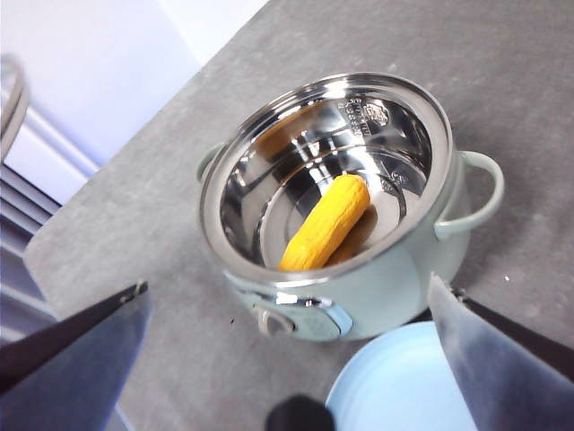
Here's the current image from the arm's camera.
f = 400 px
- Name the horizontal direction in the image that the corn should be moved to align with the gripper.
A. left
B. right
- A
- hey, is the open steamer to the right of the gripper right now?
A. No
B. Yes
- B
